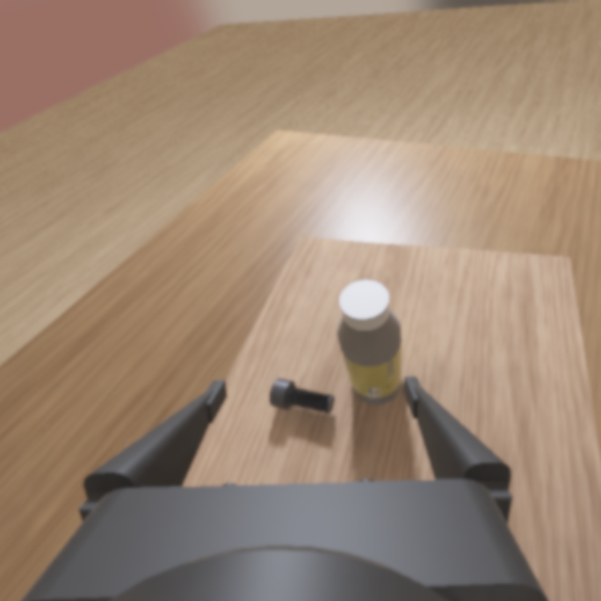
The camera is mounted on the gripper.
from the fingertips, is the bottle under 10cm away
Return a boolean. true
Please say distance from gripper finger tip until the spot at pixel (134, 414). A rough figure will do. 24cm
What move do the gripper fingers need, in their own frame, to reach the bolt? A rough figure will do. left 2cm / down 7cm / forward 10cm
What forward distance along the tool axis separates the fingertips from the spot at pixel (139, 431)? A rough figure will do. 12cm
